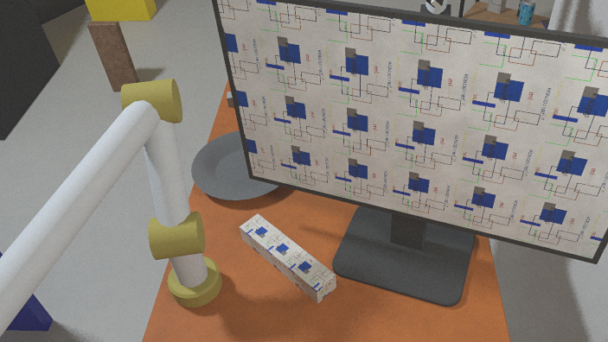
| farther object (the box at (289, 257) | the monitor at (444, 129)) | box |
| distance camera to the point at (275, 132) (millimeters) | 828 |
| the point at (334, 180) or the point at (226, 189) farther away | point at (226, 189) |
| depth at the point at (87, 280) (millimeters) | 2076 |
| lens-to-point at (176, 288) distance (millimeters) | 854 |
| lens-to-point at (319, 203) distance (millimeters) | 1010 |
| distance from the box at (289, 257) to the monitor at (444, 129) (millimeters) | 343 |
